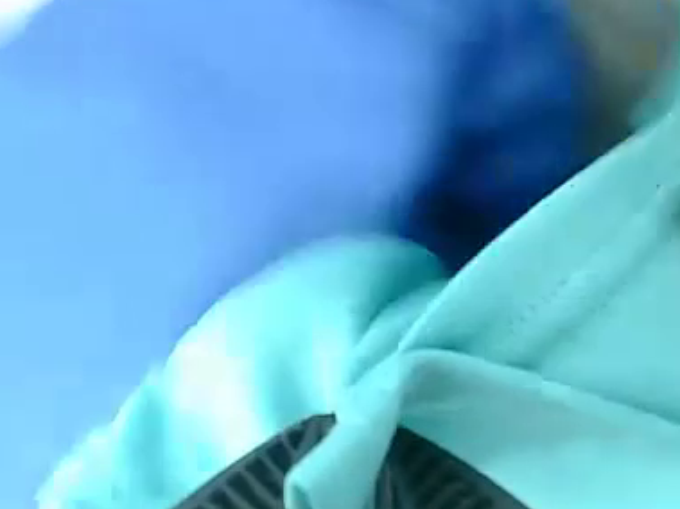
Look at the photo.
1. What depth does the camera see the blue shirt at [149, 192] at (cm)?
approx. 19.9 cm
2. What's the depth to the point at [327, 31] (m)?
approx. 0.182 m
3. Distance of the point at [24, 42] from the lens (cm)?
approx. 20.4 cm
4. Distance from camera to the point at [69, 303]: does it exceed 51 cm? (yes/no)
no
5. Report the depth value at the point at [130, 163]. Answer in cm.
approx. 19.8 cm
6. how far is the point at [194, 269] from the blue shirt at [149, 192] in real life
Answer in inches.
approx. 0.8 in
